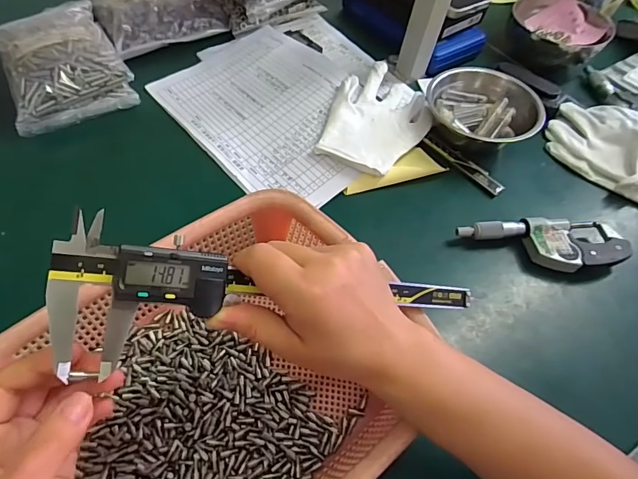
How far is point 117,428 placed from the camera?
0.308 metres

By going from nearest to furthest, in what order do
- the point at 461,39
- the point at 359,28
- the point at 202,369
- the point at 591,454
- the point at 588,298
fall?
1. the point at 591,454
2. the point at 202,369
3. the point at 588,298
4. the point at 461,39
5. the point at 359,28

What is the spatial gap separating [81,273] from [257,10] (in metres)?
0.544

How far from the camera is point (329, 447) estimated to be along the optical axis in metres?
0.324

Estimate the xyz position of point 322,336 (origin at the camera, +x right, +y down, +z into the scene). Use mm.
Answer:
(0, 52, 233)

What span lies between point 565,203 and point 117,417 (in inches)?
19.47

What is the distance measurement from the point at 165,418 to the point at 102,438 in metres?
0.046

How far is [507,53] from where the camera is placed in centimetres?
67.2

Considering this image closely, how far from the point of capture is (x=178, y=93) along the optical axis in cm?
55.1

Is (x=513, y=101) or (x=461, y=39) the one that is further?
(x=461, y=39)

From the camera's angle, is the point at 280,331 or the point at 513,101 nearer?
the point at 280,331

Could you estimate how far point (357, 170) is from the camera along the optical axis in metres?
0.486

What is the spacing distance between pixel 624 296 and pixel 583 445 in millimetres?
244

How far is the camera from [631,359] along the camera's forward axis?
16.51 inches

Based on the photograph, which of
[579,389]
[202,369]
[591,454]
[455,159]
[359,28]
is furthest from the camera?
[359,28]

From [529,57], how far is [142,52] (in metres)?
0.563

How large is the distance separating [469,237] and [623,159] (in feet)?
0.758

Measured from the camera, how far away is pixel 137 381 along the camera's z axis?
0.326 meters

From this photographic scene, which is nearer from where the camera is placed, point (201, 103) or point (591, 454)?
point (591, 454)

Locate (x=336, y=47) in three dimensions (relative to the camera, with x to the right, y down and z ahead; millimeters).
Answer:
(23, -292, 644)

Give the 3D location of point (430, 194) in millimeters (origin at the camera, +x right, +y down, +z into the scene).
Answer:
(120, -51, 487)

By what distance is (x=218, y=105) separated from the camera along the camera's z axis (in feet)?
1.792

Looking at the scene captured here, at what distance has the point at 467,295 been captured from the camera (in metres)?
0.340
